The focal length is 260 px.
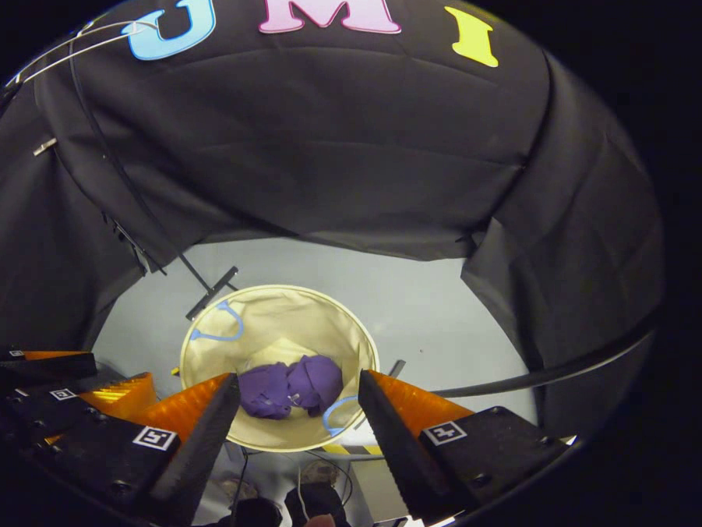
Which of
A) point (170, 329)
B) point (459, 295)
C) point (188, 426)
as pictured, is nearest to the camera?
point (188, 426)

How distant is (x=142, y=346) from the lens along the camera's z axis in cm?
76.5

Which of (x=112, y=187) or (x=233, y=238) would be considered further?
(x=233, y=238)

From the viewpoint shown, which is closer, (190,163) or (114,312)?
(190,163)

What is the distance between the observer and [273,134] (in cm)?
64.7

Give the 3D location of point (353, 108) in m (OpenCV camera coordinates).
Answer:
(0.036, -0.501, 0.594)

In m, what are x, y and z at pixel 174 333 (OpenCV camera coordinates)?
(-0.726, 0.343, 0.822)

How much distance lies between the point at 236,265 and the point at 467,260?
3.709ft

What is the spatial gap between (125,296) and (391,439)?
4.772ft

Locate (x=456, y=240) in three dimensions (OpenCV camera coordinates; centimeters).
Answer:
(55.0, -13.1, 119.8)

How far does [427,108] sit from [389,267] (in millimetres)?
758

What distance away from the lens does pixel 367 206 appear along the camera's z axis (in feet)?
3.160

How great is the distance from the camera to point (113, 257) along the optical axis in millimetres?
821

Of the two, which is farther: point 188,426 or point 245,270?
point 245,270

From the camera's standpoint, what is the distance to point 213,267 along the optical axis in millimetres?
1051

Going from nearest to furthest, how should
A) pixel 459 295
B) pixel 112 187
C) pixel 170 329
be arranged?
pixel 112 187, pixel 170 329, pixel 459 295

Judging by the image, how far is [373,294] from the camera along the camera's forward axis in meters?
1.044

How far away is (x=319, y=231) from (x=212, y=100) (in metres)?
0.744

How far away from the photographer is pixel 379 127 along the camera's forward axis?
65.9 cm

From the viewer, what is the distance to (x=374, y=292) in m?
1.047

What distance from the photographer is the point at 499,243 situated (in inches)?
39.16

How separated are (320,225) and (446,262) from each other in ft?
2.092

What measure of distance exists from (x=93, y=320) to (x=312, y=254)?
131.2cm
